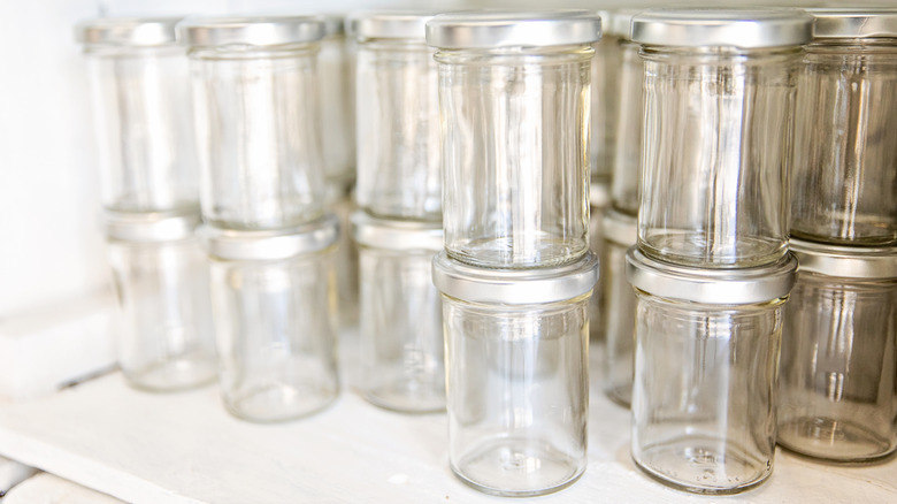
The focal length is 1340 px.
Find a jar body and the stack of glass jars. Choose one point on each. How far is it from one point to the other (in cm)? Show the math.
Jar body: pixel (516, 154), depth ≈ 54.4 cm
Stack of glass jars: pixel (516, 243), depth ≈ 54.7 cm
Offset in the image plane ≈ 3.6 cm
Depth offset = 54.7 - 54.4 = 0.3 cm
Distance = sqrt(offset in the image plane^2 + depth offset^2) = sqrt(3.6^2 + 0.3^2) = 3.6 cm
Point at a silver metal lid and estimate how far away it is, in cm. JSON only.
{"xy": [722, 27], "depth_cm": 49.4}
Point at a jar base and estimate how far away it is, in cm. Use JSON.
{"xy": [703, 465], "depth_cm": 55.7}
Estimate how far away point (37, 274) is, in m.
0.71
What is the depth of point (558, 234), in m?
0.55
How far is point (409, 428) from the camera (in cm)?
61.6
